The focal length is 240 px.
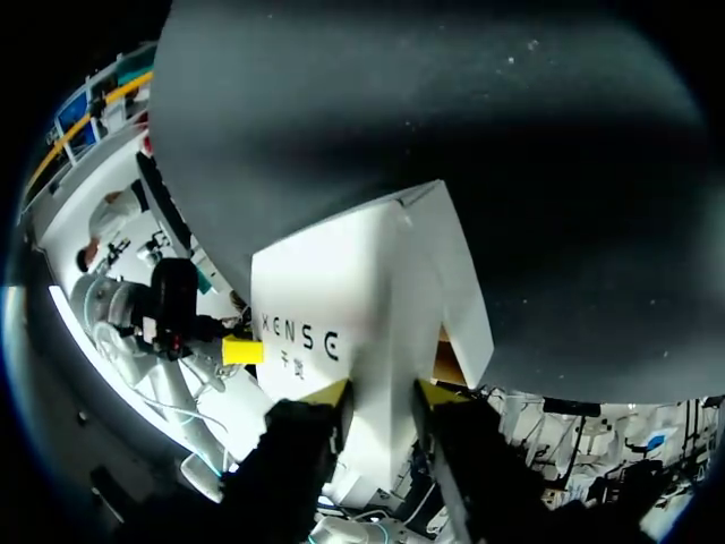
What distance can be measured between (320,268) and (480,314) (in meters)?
0.11

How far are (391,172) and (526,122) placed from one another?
3.11 inches

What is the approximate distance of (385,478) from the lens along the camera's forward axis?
9.7 centimetres

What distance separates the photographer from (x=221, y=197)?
265 millimetres

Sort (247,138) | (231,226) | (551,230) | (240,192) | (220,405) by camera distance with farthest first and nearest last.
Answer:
(220,405), (231,226), (240,192), (247,138), (551,230)

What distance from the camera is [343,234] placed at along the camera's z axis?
105 mm

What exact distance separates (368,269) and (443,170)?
6.5cm

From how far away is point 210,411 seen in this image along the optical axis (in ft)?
7.42

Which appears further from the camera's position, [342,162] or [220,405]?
[220,405]

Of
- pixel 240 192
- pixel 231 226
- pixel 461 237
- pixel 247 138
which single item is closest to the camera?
pixel 461 237

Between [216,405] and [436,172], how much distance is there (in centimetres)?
353.6

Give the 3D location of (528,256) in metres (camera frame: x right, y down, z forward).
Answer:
(0.082, -0.019, 0.111)

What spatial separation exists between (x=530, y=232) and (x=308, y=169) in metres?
0.15

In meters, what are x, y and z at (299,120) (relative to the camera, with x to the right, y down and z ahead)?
(-0.053, -0.114, 0.123)

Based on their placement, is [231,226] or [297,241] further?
[231,226]

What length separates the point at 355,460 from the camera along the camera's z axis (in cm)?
11.3

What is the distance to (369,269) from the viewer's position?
9.6 cm

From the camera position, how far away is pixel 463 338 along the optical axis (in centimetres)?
13.6

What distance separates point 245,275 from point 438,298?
455mm

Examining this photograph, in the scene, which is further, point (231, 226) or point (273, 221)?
point (231, 226)

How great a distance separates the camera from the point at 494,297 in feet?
0.47

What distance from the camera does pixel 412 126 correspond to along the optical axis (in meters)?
0.10

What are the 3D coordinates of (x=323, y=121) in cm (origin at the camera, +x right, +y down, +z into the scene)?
(-3.5, -10.5, 11.7)
